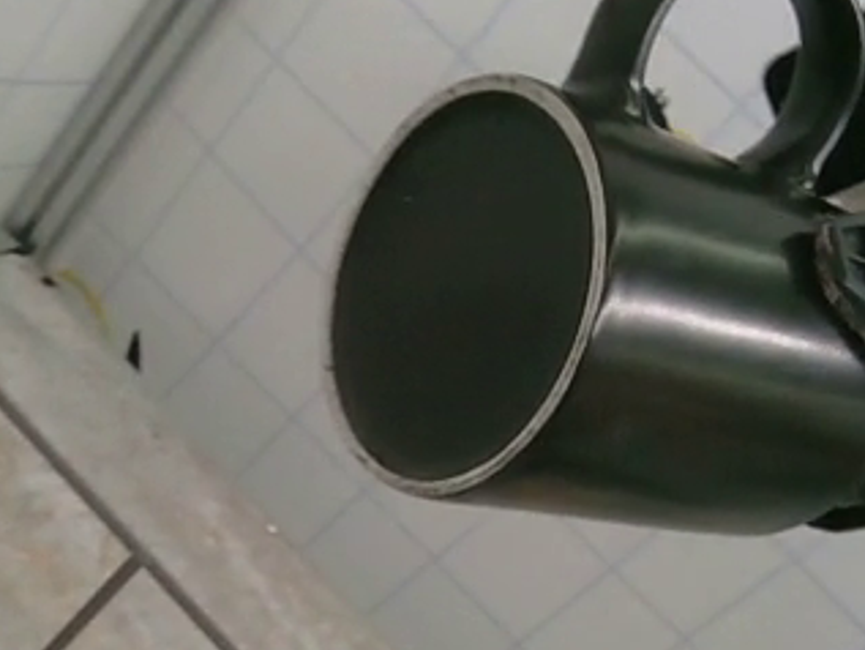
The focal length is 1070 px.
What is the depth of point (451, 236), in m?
0.199
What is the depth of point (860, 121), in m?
0.276
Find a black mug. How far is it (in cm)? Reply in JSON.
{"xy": [579, 323], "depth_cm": 17.0}
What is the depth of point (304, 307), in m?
0.720
